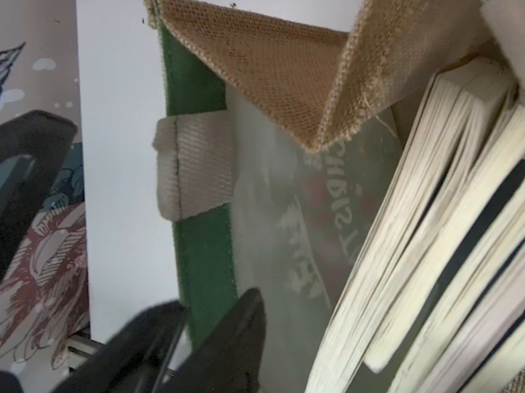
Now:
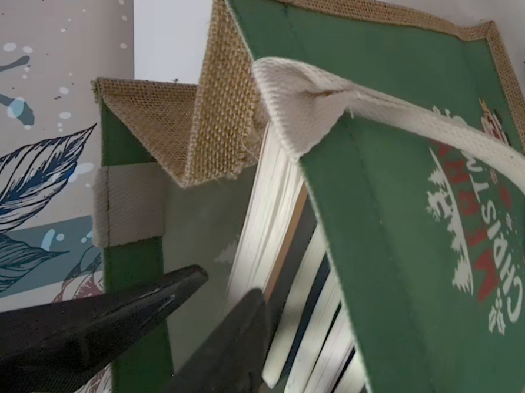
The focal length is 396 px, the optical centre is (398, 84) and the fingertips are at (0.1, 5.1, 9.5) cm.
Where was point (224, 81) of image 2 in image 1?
[377, 18]
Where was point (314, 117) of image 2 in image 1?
out of view
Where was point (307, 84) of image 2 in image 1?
out of view
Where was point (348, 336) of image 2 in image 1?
[499, 324]
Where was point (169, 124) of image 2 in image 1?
[244, 63]
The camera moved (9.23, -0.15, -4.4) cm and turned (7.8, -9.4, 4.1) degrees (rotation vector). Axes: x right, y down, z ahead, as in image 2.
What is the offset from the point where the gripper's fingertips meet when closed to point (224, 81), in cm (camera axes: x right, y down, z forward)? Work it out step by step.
In image 1: (377, 18)
Lens distortion: small
Corrected for the turn = (377, 18) rotated by (-7.8, 9.4, -4.1) degrees = (439, 72)
Disparity in x = 439 − 224 = 215 px
Pixels from centre = 439 − 398 = 41 px
Depth = (focal length × move right − pixels from centre × move ahead) ÷ disparity = (396 × 9.23 − 41 × (-4.4)) ÷ 215 = (3655.08 − (-180.4)) ÷ 215 = 3835.48 ÷ 215 = 17.8 cm
Right of the camera = (x − centre x) × depth ÷ focal length = (224 − 398) × 17.8 ÷ 396 = -7.8 cm
Down from the camera = (y − centre y) × depth ÷ focal length = (81 − 84) × 17.8 ÷ 396 = -0.1 cm
Offset = (right, down, depth) − fingertips = (-7.8, -0.1, 17.8) − (0.1, 5.1, 9.5) = (-7.9, -5.2, 8.3) cm
Would the fingertips close on that exact spot? no
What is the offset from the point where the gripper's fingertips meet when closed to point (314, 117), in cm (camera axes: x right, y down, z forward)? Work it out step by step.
In image 1: out of view, so can't triangulate
Depth by eye ≈ 14.1 cm
Right of the camera = (x − centre x) × depth ÷ focal length = (314 − 398) × 14.1 ÷ 396 = -3.0 cm
Down from the camera = (y − centre y) × depth ÷ focal length = (117 − 84) × 14.1 ÷ 396 = 1.2 cm
Offset = (right, down, depth) − fingertips = (-3.0, 1.2, 14.1) − (0.1, 5.1, 9.5) = (-3.1, -3.9, 4.6) cm
Would the fingertips close on that exact spot? no
